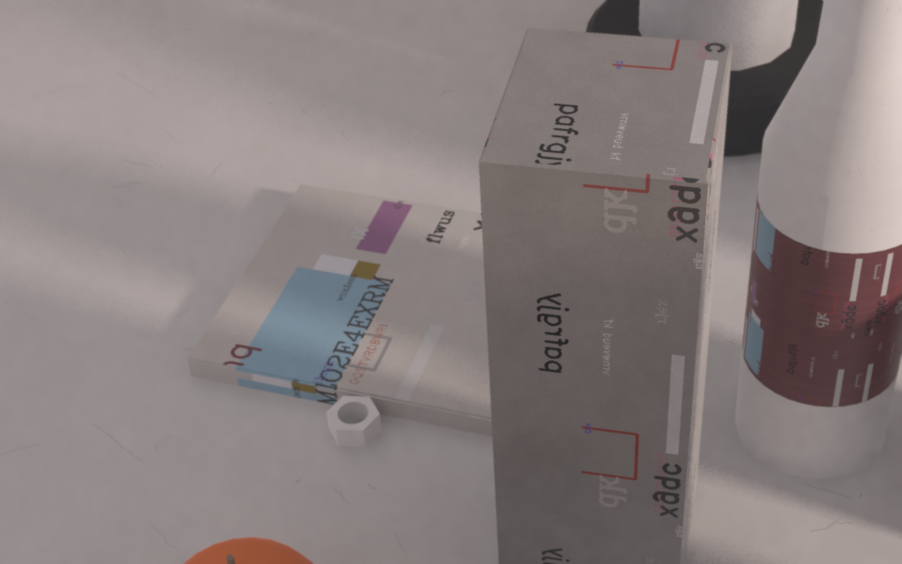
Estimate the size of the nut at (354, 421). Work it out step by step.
Physical size ≈ 2.1 cm
Edge pixels: (328, 421), (380, 421)
Size in pixels = 380 - 328 = 52 px
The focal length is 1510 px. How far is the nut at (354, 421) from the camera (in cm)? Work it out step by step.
Distance from the camera = focal length * physical size / size in pixels = 1510 * 2.1 / 52 = 61.0 cm
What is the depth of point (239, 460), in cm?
61.5
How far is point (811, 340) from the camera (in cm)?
54.6
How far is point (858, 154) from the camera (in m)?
0.50
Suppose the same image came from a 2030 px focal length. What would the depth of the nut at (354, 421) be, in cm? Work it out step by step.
Distance from the camera = focal length * physical size / size in pixels = 2030 * 2.1 / 52 = 82.0 cm
